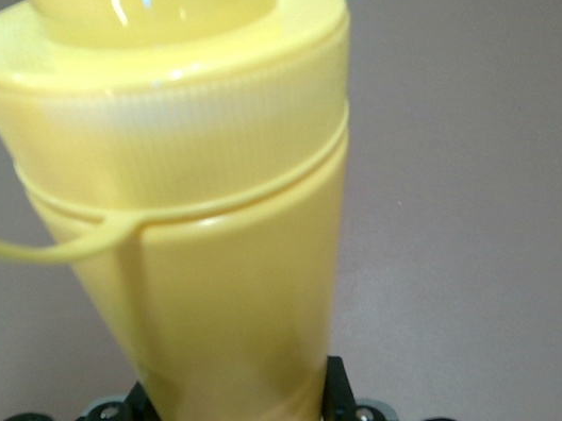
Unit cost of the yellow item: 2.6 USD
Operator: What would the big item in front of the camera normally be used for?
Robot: Holding and squeezing out sauces
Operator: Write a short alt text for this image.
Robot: Close-up of a yellow plastic squeeze bottle against a plain grey surface, with black gripper parts at the bottom edge.
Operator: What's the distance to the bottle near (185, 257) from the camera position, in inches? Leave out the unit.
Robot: 3.0
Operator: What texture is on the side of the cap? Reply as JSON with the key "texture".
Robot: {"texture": "fine vertical ridges"}
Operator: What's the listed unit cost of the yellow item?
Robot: The listed unit cost is 2.6 USD.
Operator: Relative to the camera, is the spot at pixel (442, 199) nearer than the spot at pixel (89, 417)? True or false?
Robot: false
